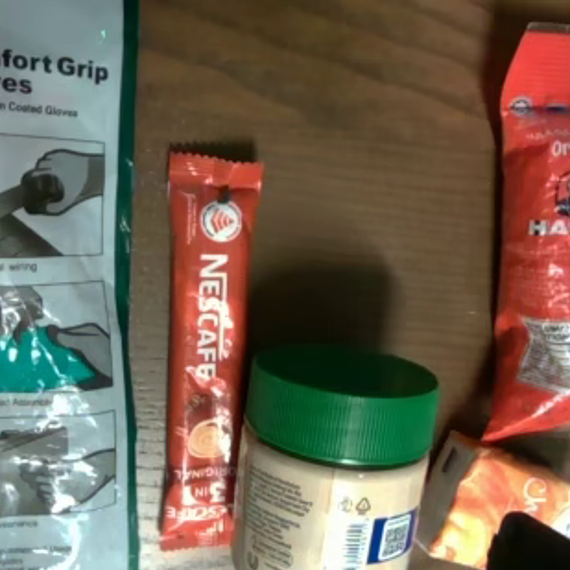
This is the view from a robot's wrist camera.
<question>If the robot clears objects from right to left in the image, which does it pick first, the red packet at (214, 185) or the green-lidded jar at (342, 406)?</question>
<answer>the green-lidded jar</answer>
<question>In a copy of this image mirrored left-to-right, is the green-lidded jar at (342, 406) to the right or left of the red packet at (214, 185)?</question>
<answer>left</answer>
